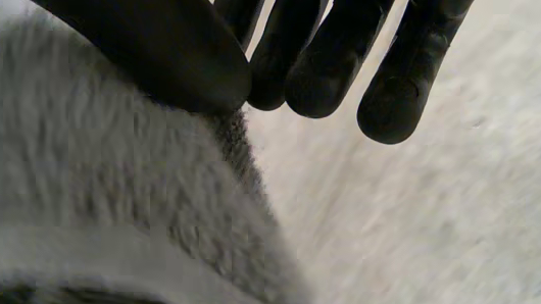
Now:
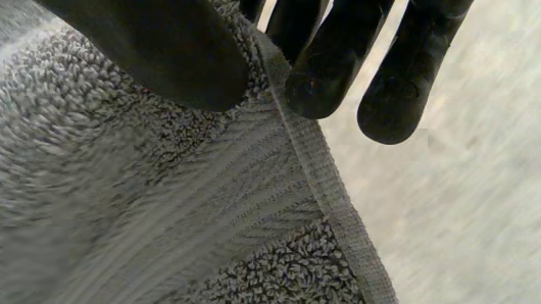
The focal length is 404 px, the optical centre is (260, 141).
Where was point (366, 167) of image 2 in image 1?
[498, 193]
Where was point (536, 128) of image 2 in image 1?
out of view
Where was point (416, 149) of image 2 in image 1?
out of view
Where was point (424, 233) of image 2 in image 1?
out of view
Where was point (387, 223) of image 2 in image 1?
[535, 255]
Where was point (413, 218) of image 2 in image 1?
out of view
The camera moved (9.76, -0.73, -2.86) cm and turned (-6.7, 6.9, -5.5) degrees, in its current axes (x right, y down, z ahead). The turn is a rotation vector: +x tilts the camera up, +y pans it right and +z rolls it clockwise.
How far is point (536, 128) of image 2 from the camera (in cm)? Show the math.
Same point in image 1: out of view, so can't triangulate
Estimated depth ≈ 60.9 cm
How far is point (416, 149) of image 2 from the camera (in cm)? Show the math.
Same point in image 1: out of view, so can't triangulate
Estimated depth ≈ 65.3 cm
